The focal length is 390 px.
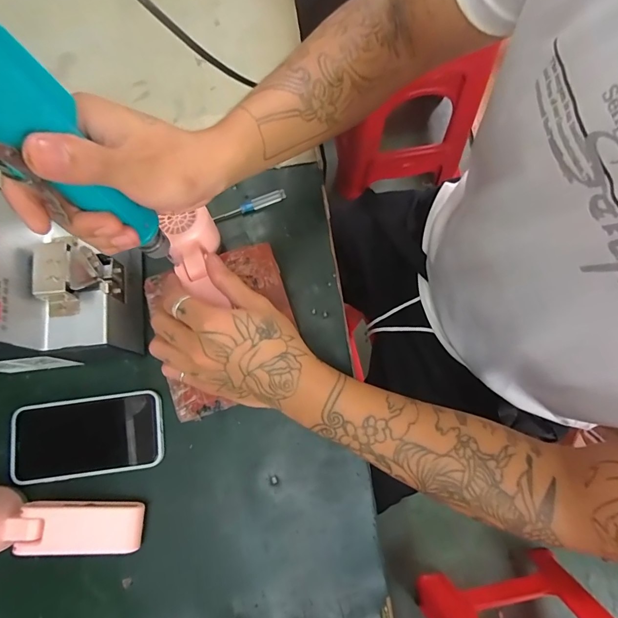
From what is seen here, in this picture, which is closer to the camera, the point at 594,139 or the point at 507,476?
the point at 594,139

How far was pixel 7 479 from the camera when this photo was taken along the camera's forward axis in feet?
1.22

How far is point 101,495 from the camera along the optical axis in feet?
1.21

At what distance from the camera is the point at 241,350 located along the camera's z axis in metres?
0.30

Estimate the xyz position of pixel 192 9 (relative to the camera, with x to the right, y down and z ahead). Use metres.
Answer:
(-0.147, -0.378, 0.506)

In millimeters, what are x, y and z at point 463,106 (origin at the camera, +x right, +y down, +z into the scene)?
(389, -508, 994)

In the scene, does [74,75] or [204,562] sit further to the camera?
[74,75]

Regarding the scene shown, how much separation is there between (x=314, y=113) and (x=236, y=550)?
1.325ft

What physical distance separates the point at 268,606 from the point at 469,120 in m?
1.12

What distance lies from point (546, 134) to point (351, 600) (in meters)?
0.41

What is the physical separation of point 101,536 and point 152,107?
1.557ft

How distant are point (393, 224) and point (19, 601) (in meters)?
0.62

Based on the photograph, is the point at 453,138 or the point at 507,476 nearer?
the point at 507,476

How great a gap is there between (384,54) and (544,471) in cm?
37.4

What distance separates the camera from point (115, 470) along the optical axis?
0.37m

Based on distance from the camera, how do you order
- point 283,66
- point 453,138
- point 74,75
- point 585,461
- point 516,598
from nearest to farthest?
point 585,461 → point 283,66 → point 74,75 → point 516,598 → point 453,138

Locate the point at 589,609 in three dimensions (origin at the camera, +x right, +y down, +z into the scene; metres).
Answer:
(0.549, 0.587, 0.739)

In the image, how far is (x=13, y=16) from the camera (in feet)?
1.66

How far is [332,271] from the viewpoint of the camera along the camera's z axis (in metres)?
0.42

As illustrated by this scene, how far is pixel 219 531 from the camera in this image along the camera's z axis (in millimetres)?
369

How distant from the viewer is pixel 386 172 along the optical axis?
44.25 inches

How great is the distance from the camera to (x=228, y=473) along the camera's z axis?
381 mm

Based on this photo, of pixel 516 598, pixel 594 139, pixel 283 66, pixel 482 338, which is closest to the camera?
pixel 594 139
